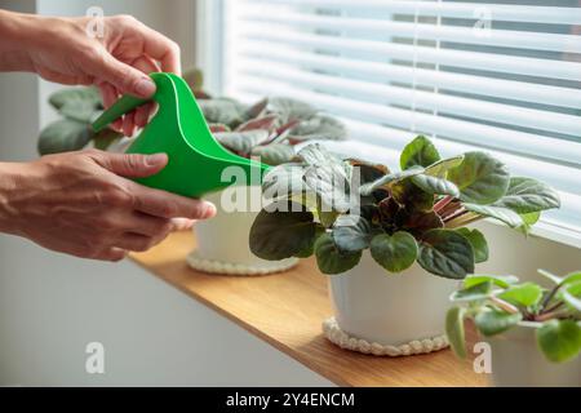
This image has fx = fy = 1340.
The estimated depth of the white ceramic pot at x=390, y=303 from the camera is 135.6 centimeters.
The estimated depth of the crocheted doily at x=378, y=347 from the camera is 137.5 centimeters.
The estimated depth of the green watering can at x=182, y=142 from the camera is 139.0 centimeters.
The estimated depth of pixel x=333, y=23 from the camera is 174.3 centimeters.
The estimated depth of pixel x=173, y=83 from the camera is 144.8 centimeters.
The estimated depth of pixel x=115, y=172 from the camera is 142.1 centimeters.
